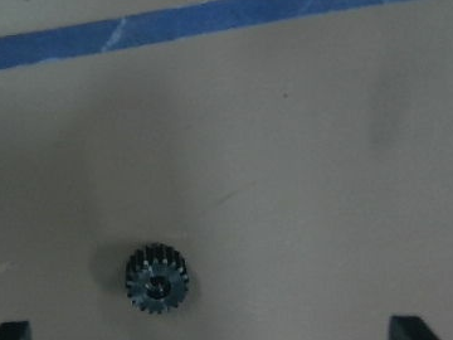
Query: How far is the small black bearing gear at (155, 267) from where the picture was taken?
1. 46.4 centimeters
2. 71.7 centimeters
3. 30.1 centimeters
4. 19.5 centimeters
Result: 4
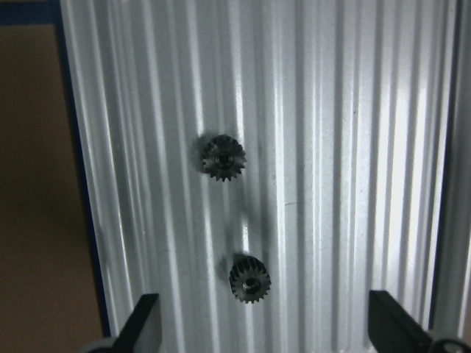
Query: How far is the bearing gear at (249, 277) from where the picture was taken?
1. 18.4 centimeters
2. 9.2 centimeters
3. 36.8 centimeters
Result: 1
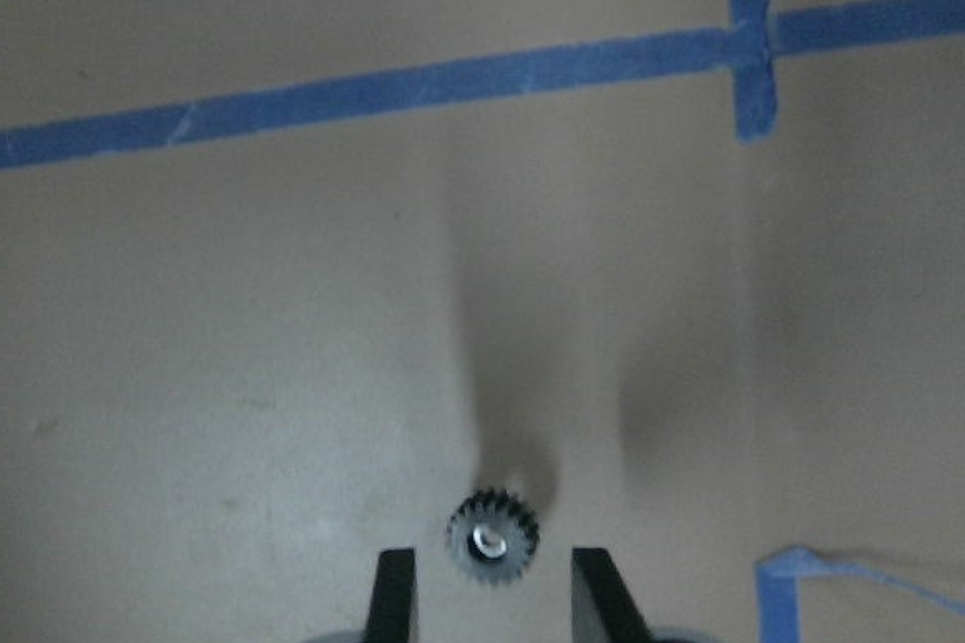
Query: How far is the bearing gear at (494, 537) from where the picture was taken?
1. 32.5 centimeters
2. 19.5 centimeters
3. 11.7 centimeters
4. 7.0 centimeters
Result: 2
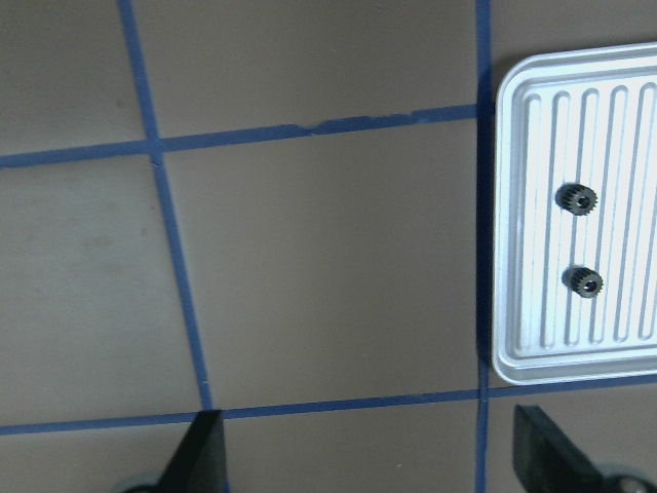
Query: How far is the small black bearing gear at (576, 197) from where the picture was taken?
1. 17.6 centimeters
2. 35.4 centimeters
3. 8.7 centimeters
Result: 2
